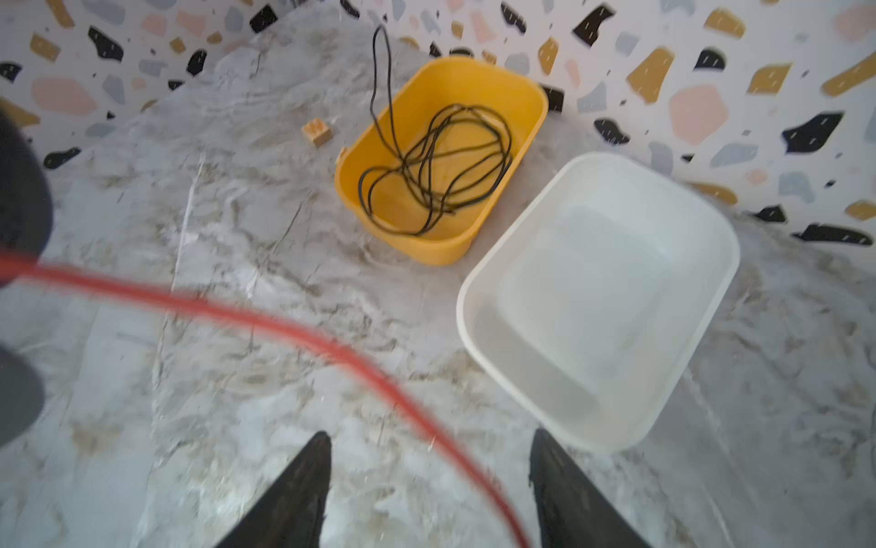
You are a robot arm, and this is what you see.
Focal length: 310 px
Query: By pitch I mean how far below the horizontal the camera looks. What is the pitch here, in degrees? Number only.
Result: 65
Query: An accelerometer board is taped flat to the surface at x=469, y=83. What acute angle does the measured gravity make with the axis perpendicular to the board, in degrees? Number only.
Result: 86
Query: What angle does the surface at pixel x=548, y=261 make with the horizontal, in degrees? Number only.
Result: 2
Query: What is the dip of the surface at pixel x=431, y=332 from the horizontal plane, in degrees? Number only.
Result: 0
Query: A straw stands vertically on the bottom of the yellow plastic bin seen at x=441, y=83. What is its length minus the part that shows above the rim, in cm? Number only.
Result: 6.1
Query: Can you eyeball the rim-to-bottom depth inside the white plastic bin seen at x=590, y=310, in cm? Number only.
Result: 6.4
